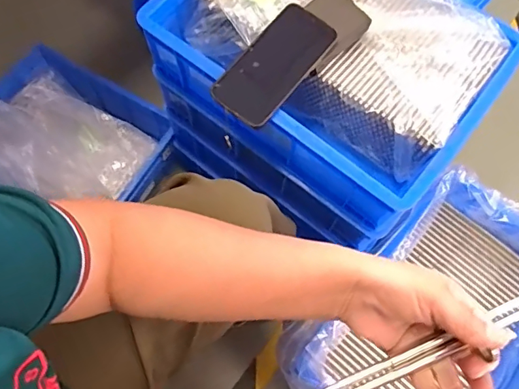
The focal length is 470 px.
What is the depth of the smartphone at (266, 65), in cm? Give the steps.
Edges: (316, 16), (231, 112)
Real size parallel to the image plane ≈ 15.2 cm
Apparent size = √((316 - 231)² + (112 - 16)²) = 128 px
Distance from the camera = focal length · real size / apparent size = 470 · 15.2 / 128 = 55.8 cm
